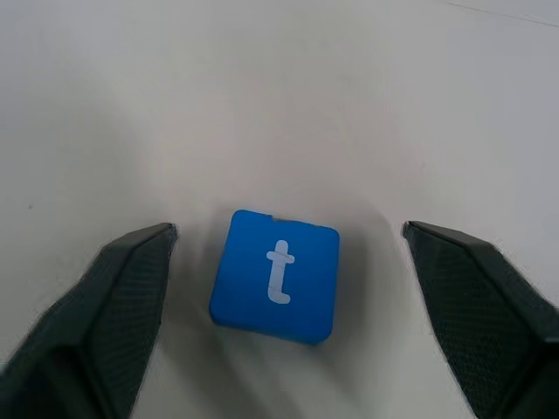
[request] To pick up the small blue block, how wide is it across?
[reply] 3.1 centimetres.
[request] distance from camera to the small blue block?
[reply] 8.9 centimetres.
